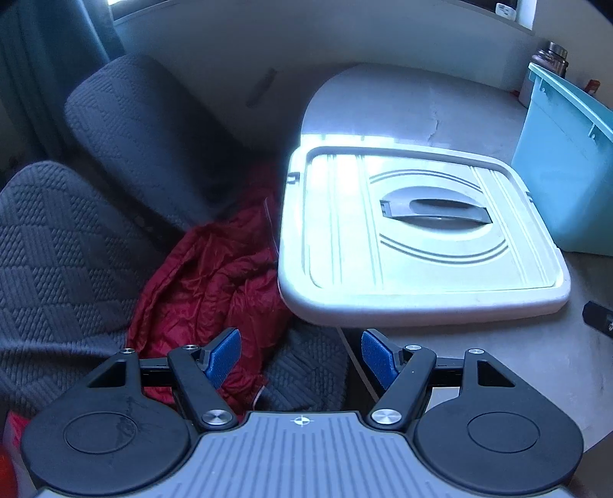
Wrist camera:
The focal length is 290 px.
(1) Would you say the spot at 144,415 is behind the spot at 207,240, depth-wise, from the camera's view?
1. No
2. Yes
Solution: 1.
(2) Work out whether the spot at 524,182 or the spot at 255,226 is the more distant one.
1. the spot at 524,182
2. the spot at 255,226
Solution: 2.
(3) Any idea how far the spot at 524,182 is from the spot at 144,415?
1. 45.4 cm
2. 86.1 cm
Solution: 1.
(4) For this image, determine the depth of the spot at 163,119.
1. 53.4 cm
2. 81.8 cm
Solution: 1.
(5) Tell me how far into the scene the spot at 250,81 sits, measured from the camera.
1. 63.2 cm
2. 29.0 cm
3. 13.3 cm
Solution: 1.
